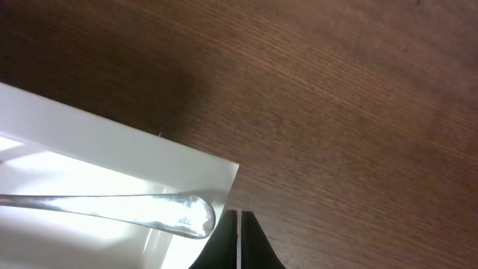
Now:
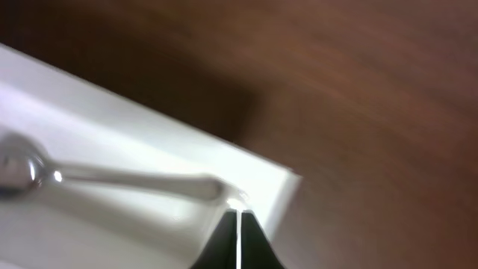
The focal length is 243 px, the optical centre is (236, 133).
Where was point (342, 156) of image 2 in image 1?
[300, 144]
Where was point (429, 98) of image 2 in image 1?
[386, 74]
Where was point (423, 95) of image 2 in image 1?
[380, 71]
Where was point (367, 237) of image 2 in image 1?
[335, 233]
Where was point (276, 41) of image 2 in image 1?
[215, 15]
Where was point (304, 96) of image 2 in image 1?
[252, 78]
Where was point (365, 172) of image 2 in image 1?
[327, 160]
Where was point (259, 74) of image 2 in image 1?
[197, 54]
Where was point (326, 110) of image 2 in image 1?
[278, 92]
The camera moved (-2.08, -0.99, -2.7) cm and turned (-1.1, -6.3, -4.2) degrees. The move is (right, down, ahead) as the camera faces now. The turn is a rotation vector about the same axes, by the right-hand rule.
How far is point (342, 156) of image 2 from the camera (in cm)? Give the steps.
Match in image 1: (300, 144)
Lens distortion: small
With the camera's turn undone = (300, 144) rotated by (1.1, 6.3, 4.2) degrees = (329, 145)
Shift in x = 329 - 342 = -13 px
Pixels from centre = 329 - 236 = 93 px
Depth = (focal length · move right - pixels from centre · move ahead) / shift = (243 · (-2.08) - 93 · (-2.7)) / (-13) = (-505.44 - (-251.1)) / (-13) = -254.34 / (-13) = 19.6 cm
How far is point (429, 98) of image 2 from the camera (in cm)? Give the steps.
Match in image 1: (386, 74)
Lens distortion: small
With the camera's turn undone = (386, 74) rotated by (1.1, 6.3, 4.2) degrees = (431, 77)
Shift in y = 77 - 98 = -21 px
Pixels from centre = 77 - 133 = -56 px
Depth = (focal length · move down - pixels from centre · move ahead) / shift = (243 · (-0.99) - (-56) · (-2.7)) / (-21) = (-240.57 - 151.2) / (-21) = -391.77 / (-21) = 18.7 cm
